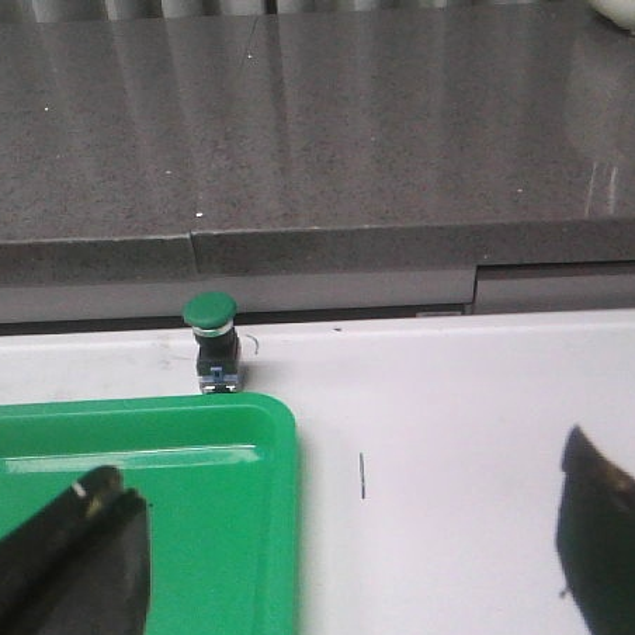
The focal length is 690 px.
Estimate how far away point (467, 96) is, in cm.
74.2
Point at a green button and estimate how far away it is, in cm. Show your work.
Location: (211, 309)
Edge pixels: (184, 311), (235, 311)
Apparent size = 235 - 184 = 51 px
Actual size ~ 3.6 cm
Distance = focal length * actual size / apparent size = 690 * 3.6 / 51 = 48.7 cm
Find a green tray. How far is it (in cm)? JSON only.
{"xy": [211, 460], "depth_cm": 47.5}
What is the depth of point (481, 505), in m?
0.44
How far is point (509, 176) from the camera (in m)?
0.59
